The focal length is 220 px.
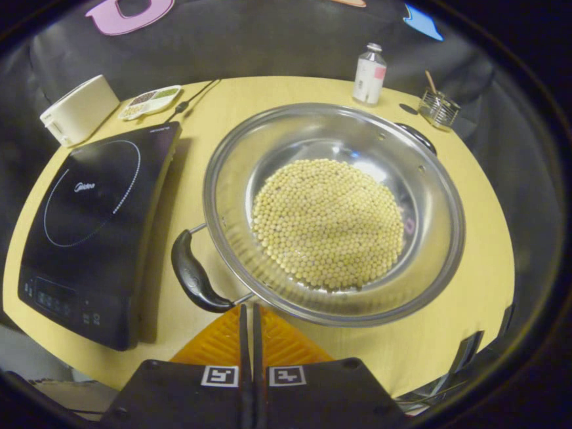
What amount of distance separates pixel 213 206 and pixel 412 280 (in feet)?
0.686

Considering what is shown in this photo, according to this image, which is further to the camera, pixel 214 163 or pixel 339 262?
pixel 339 262

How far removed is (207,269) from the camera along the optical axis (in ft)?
0.683

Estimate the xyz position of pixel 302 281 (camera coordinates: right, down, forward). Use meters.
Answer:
(0.019, 0.076, 0.202)

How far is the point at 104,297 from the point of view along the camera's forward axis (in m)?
0.130

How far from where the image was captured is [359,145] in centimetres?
27.1

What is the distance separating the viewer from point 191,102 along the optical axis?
0.396 m

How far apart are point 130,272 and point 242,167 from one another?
0.571 feet

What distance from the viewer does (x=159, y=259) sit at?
21.0 centimetres

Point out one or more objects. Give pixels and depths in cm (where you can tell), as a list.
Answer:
- wooden table (483, 258)
- black induction cooktop (96, 224): 16.8 cm
- steel pot (227, 178): 20.2 cm

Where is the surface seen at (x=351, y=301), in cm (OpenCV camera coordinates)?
(6.6, 9.1, 17.9)

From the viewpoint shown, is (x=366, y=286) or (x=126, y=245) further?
(x=366, y=286)

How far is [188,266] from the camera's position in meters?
0.144

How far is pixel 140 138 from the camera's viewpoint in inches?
9.48

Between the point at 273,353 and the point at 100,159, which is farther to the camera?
the point at 100,159

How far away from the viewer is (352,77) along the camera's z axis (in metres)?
0.474

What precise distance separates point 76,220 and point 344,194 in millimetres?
350

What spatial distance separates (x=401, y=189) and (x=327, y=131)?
0.132 meters
